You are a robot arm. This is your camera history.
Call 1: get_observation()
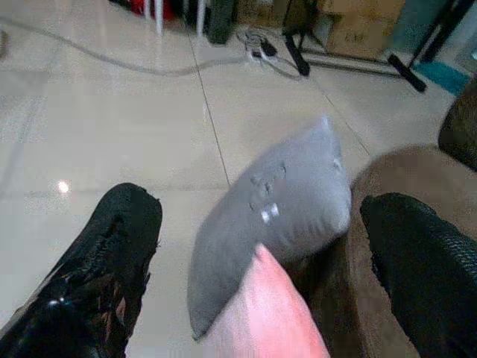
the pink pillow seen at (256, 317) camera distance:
31.8 cm
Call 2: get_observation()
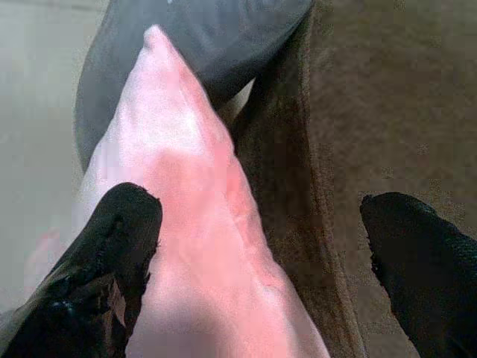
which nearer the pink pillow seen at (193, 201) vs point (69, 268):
Point (69, 268)
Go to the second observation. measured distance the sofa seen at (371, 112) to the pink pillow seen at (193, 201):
11.5 cm
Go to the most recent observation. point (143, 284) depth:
8.7 cm
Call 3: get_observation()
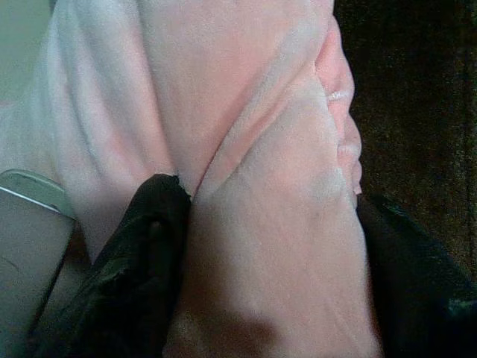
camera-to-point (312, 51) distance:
8.5 cm
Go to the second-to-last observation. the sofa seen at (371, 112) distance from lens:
17.7 cm
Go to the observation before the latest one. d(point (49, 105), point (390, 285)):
55.3 cm
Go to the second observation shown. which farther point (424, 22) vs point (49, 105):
Point (49, 105)
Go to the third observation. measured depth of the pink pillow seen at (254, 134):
7.7 cm
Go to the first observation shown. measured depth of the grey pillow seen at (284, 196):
40.4 cm
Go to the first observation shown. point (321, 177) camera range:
39.4 cm
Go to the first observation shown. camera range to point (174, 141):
95.3 cm
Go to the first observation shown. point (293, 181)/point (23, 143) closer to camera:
Point (293, 181)
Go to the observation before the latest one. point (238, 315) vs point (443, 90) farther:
Point (443, 90)
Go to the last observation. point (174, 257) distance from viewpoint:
7.2 cm
